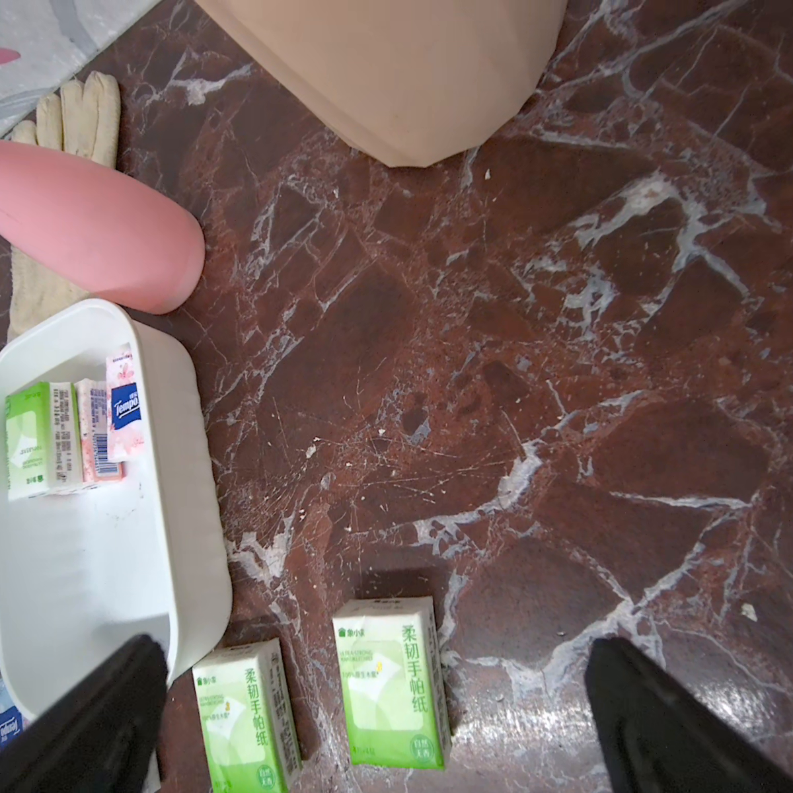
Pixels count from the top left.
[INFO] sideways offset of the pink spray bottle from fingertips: 7 inches to the left
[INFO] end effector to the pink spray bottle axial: 9 inches
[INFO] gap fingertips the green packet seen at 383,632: 6 inches
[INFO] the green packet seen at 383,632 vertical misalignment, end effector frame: 5 inches down
